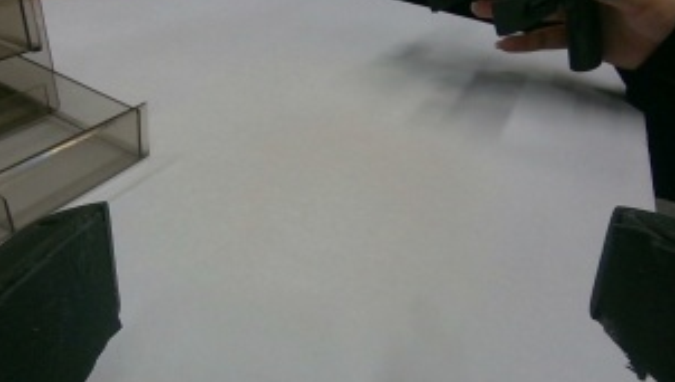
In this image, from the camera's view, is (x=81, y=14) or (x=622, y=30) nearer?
(x=622, y=30)

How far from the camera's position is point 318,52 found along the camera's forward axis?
0.411 meters

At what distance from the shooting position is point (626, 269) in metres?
0.082

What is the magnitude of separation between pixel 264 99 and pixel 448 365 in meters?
0.215

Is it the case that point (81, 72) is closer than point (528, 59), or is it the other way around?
point (81, 72)

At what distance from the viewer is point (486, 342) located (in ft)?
0.609

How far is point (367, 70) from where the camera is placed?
396mm

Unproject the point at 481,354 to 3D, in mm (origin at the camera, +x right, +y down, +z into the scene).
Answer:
(53, 60, 181)

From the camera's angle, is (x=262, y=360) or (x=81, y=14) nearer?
(x=262, y=360)

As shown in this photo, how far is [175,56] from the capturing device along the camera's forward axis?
0.360 meters

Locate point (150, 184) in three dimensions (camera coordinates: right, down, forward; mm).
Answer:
(-91, -3, 231)

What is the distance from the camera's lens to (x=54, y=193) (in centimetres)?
19.8

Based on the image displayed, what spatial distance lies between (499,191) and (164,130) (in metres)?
0.193

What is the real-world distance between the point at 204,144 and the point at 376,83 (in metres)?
0.160

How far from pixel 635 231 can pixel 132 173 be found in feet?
0.712

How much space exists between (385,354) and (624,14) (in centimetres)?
32.1

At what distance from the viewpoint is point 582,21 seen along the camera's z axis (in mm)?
367

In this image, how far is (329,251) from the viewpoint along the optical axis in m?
0.213

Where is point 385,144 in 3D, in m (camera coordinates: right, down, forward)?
(0.029, -0.029, 0.302)

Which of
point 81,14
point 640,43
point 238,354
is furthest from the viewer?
point 81,14

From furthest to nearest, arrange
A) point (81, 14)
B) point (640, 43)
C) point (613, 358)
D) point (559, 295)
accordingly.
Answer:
point (81, 14) > point (640, 43) > point (559, 295) > point (613, 358)

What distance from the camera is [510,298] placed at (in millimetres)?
208

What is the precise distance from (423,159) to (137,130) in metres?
0.161
